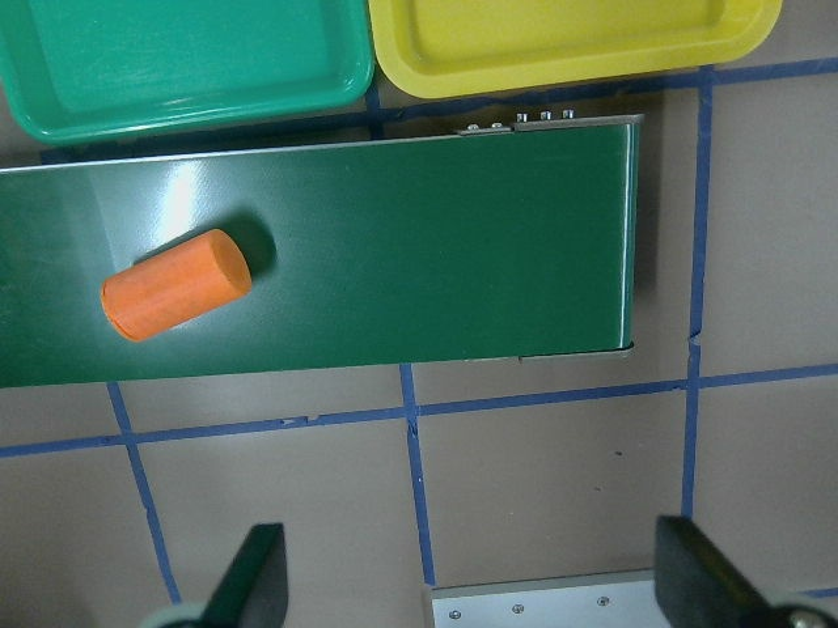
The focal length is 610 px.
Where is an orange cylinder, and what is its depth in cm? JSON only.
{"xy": [202, 274], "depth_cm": 37.8}
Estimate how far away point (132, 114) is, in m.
0.428
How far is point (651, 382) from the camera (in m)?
0.509
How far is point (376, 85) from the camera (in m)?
0.432
